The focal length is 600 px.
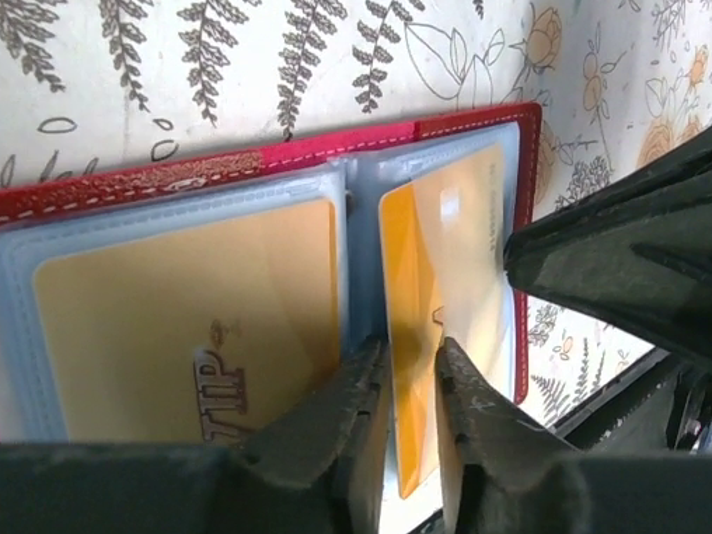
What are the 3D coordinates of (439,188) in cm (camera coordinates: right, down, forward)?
(2.1, -1.9, 14.6)

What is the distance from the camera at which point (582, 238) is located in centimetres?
15.3

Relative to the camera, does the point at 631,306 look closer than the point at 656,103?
Yes

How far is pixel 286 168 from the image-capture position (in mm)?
122

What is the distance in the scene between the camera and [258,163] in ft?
0.386

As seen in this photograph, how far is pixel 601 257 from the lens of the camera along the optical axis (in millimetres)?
155

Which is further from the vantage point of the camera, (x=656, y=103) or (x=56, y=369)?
(x=656, y=103)

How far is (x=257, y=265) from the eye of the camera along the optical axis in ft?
0.382

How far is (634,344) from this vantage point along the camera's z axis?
0.301 metres

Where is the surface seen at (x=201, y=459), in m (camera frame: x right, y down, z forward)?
(-0.009, 0.011, 0.035)

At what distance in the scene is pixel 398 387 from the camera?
15.1cm

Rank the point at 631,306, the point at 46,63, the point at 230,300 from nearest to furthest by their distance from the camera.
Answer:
the point at 46,63 → the point at 230,300 → the point at 631,306

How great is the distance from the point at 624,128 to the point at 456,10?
115 millimetres

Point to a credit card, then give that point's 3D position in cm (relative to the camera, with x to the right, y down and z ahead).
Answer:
(446,245), at (2.3, -0.5, 15.3)

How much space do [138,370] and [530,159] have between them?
0.424 feet

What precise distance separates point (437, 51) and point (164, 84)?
0.227 ft

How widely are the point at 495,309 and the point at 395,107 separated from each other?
7.3 centimetres

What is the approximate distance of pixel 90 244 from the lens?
9.6 cm
